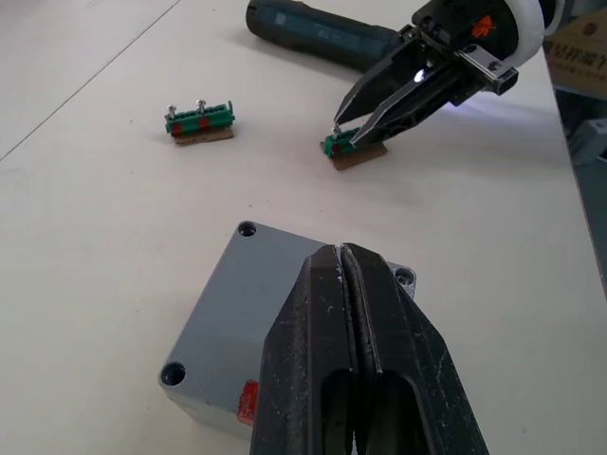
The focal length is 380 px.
From this vantage point, how far off is the lid at <271, 285>?
[A] 5.0 cm
[B] 14.1 cm
[C] 8.4 cm
[D] 23.7 cm
Answer: B
Not the pixel distance, the real one: how far is the lid at <271, 285> from the surface at <137, 35>?
[A] 32.9 cm
[B] 10.0 cm
[C] 18.1 cm
Answer: A
Could you check which is nearer to the camera, the surface at <467, 81> or the surface at <137, 35>?
[A] the surface at <467, 81>
[B] the surface at <137, 35>
Answer: A
Depth estimate for the surface at <11, 316>, please.
[A] 9.3 cm
[B] 18.0 cm
Answer: B
distance from camera to the surface at <393, 284>?
[A] 12.1 cm
[B] 7.2 cm
Answer: B
Is the surface at <355, 144> less than 19 cm out from the lens?
[A] No
[B] Yes
Answer: A
At what distance from the camera does the surface at <338, 86> appear?
[A] 46.6 cm
[B] 31.8 cm
Answer: B
